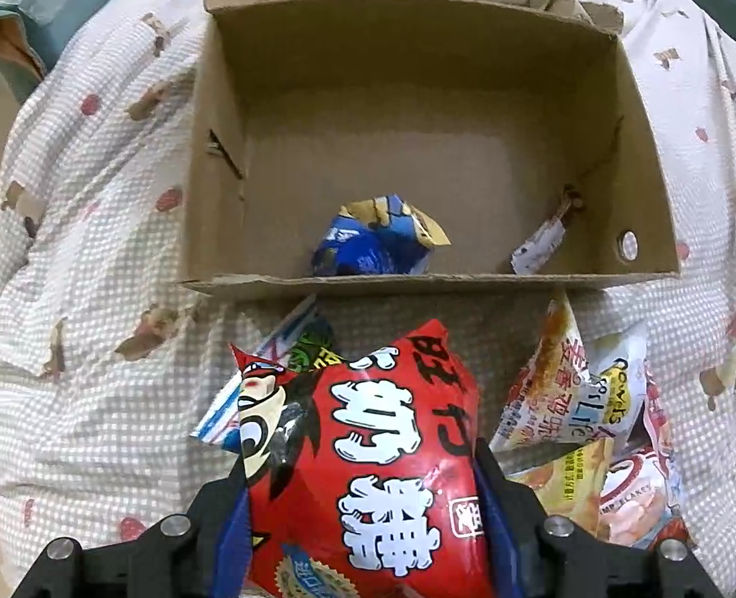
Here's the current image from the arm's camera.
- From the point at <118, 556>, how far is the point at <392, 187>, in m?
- around 0.279 m
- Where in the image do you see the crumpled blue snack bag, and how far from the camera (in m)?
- <373, 236>, 0.245 m
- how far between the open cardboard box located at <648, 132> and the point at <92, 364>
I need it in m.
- around 0.417 m
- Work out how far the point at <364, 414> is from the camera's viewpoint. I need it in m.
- around 0.093 m
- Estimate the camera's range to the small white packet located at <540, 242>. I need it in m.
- around 0.281 m
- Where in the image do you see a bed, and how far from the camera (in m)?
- <96, 286>, 0.275 m
